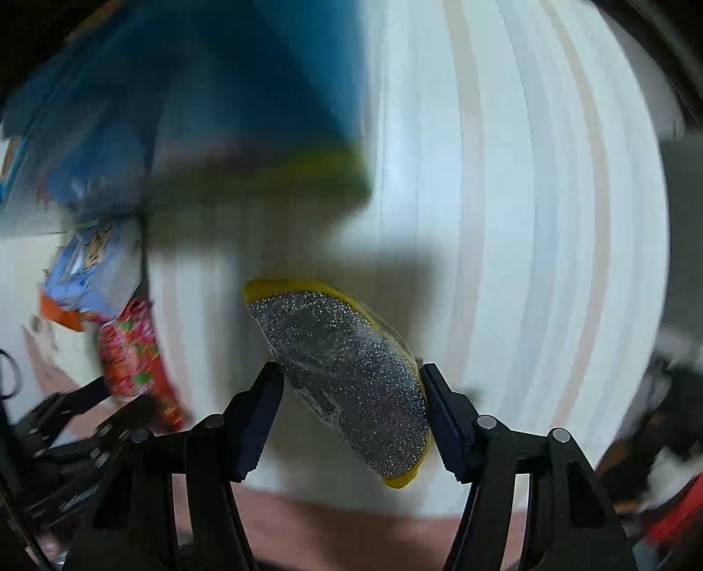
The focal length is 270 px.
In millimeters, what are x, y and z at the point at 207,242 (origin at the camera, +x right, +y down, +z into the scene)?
(-76, -28, 127)

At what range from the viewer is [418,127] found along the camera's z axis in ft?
0.336

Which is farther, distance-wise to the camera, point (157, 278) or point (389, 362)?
point (157, 278)

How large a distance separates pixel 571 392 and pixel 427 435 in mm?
105

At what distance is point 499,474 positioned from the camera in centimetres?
4.7

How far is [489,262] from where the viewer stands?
0.110 m

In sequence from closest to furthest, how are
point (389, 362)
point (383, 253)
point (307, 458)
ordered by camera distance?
point (389, 362) → point (383, 253) → point (307, 458)

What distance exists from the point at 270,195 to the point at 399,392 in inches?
4.02

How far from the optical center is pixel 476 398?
0.409 feet

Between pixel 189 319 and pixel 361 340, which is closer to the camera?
pixel 361 340

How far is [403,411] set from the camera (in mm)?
94

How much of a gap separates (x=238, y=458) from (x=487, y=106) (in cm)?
16.6

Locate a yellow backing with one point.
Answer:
[263, 289]

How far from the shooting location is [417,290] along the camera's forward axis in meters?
0.118

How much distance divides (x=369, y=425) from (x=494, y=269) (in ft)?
0.280

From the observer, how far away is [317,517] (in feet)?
0.535

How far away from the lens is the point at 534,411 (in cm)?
12.1

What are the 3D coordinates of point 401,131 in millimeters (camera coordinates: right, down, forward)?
(22, -73, 104)
